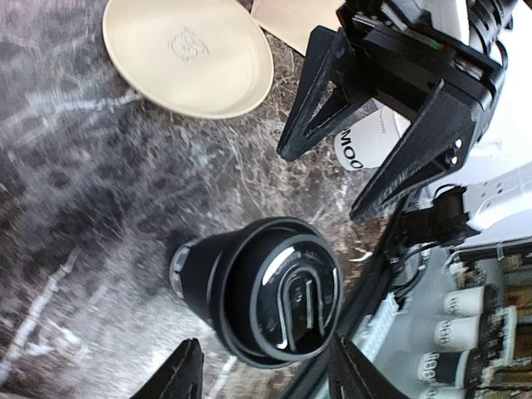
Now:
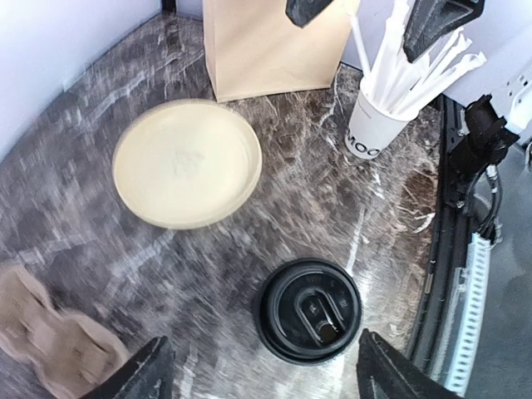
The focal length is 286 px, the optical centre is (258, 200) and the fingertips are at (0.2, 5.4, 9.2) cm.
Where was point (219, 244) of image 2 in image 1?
[170, 144]
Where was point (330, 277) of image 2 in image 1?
[327, 260]
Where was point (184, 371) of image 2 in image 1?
[47, 282]
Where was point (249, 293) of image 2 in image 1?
[174, 220]
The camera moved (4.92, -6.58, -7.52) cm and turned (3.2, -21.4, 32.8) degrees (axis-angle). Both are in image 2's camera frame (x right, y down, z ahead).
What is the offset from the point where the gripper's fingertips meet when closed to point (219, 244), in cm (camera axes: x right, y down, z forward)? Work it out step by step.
Match in image 1: (170, 144)
Lens distortion: small
Corrected for the turn = (170, 144) rotated by (-3.2, 21.4, -32.8) degrees = (263, 187)
Shift in y = 187 - 244 = -57 px
Pixels from centre = 187 - 200 = -13 px
Depth = (focal length · move down - pixels from centre · move ahead) / shift = (286 · (-6.58) - (-13) · (-7.52)) / (-57) = (-1881.88 - 97.76) / (-57) = -1979.64 / (-57) = 34.7 cm
Right of the camera ≈ -4.9 cm
Down from the camera ≈ 5.4 cm
Offset = (right, down, depth) - fingertips = (-4.9, 5.4, 34.7) - (0.2, 5.4, 9.2) = (-5.1, 0.0, 25.5) cm
If I closed now, would that point be between the fingertips? no
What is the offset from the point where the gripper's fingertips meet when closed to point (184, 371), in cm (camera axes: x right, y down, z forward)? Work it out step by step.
Match in image 1: (47, 282)
Lens distortion: too large to triangulate
Depth by eye ≈ 27.0 cm
Right of the camera ≈ -8.3 cm
Down from the camera ≈ 19.0 cm
Offset = (right, down, depth) - fingertips = (-8.3, 19.0, 27.0) - (0.2, 5.4, 9.2) = (-8.5, 13.6, 17.8) cm
If I closed now, would that point be between the fingertips? no
